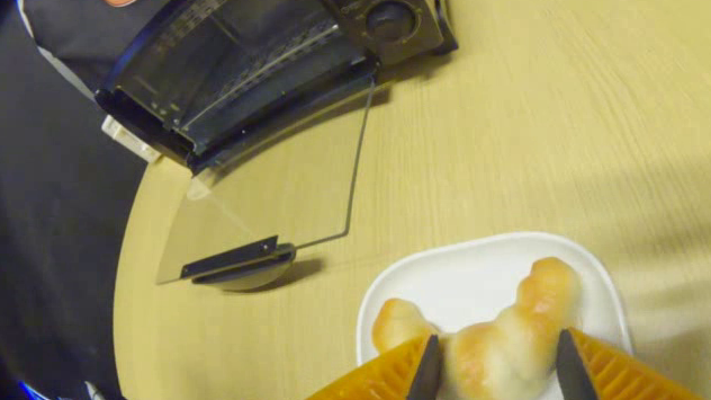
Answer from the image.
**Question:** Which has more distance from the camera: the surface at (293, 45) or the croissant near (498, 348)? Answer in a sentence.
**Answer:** Comparing the surface at (293, 45) and the croissant near (498, 348), the more distant object is the surface at (293, 45).

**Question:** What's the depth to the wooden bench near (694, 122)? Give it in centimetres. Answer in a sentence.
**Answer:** The distance from the camera to the wooden bench near (694, 122) is 12.6 centimetres.

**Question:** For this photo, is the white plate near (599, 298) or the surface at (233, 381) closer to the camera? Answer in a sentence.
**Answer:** Out of the white plate near (599, 298) and the surface at (233, 381), closest to the camera is the white plate near (599, 298).

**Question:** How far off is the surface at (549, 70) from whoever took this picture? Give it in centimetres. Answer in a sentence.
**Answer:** In camera coordinates, the surface at (549, 70) has a depth of 20.9 centimetres.

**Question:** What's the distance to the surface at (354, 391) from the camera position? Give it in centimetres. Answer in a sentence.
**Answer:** The depth of the surface at (354, 391) is 10.7 centimetres.

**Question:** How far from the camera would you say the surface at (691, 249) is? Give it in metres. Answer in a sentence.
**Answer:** The distance between the lens and the surface at (691, 249) is 0.107 metres.

